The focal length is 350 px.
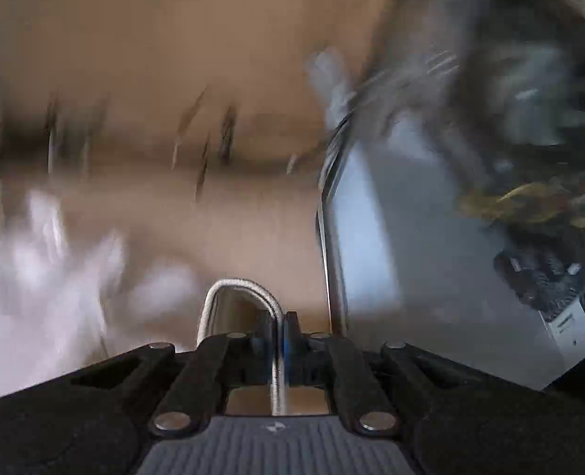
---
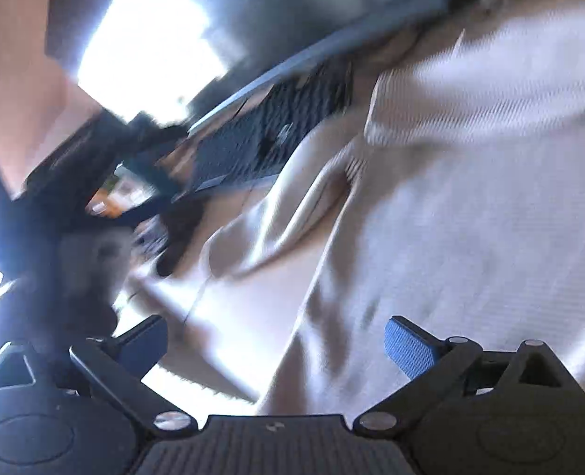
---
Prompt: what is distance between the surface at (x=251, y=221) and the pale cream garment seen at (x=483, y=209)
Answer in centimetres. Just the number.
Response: 26.1

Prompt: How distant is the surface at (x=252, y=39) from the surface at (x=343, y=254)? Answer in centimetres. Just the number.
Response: 25.0

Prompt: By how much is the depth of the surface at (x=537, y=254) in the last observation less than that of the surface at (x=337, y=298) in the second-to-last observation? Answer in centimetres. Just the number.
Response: 16.5

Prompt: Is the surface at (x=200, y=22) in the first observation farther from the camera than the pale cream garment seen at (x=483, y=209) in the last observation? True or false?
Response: true

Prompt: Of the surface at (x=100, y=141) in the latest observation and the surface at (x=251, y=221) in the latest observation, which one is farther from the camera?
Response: surface at (x=251, y=221) in the latest observation

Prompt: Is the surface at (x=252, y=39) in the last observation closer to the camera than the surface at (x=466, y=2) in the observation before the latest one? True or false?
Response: false

